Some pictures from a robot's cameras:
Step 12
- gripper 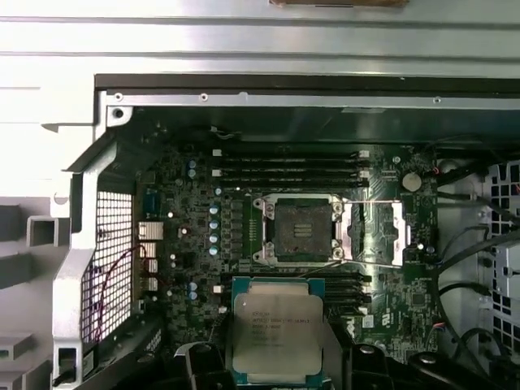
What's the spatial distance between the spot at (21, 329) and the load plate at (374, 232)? Somewhere around 15.4 in.
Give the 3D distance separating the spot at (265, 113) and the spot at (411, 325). Roughly 10.6 in in a straight line.
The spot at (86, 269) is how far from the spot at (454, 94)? It's about 9.4 in.
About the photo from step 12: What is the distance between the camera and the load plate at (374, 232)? 13.2 in or so.
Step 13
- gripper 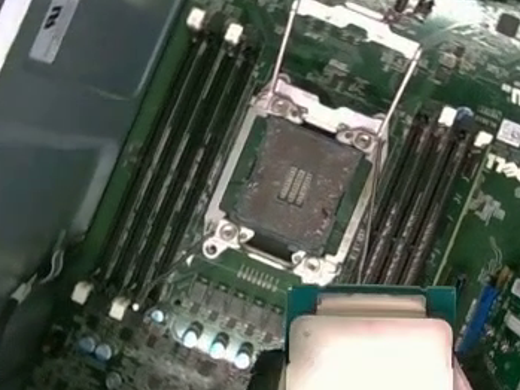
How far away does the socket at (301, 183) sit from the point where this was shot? It's roughly 12.1 in from the lens.
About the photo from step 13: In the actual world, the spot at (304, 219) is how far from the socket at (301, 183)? Roughly 0.7 in in a straight line.
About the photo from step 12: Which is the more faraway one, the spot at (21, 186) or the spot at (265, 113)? That's the spot at (21, 186).
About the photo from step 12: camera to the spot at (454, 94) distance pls Around 7.4 in.
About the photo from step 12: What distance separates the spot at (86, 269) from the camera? 7.4 in.
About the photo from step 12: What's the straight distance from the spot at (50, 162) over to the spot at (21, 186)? The distance is about 1.7 in.
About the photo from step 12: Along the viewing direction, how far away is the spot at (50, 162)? The depth is 13.9 in.
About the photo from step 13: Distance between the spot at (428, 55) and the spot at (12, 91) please About 7.8 in, straight-line.
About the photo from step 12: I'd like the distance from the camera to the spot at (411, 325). 13.0 in, roughly.
